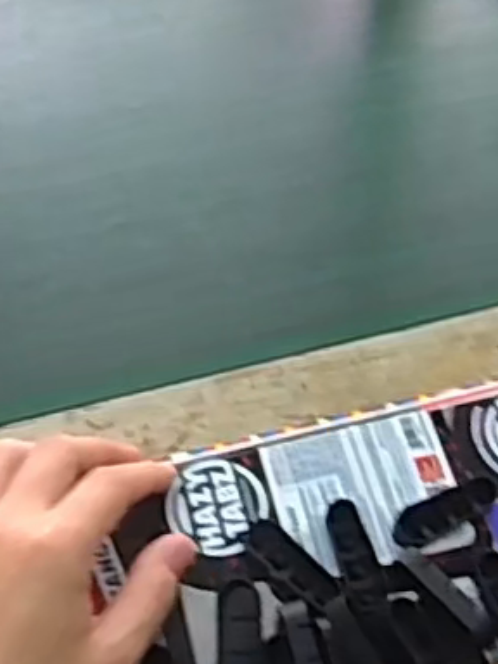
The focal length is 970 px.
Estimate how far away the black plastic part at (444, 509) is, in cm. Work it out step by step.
Edge pixels: (393, 538), (495, 487)
Physical size: about 4.9 cm
Size in pixels = sqrt((495 - 393)^2 + (538 - 487)^2) = 114 px
Depth = focal length * physical size / size in pixels = 970 * 4.9 / 114 = 41.7 cm
